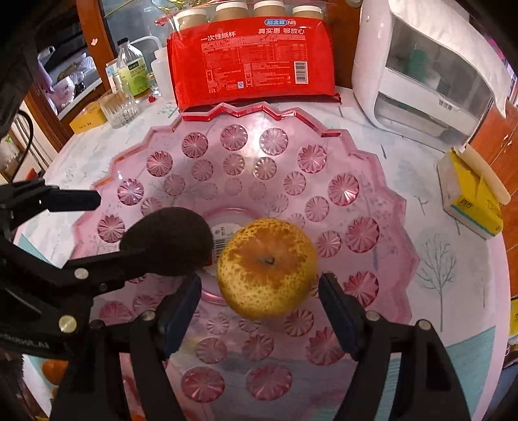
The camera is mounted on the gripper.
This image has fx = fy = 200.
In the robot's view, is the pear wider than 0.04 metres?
yes
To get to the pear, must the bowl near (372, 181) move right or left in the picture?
left
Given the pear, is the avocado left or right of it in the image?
left
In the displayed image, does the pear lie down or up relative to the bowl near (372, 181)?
down
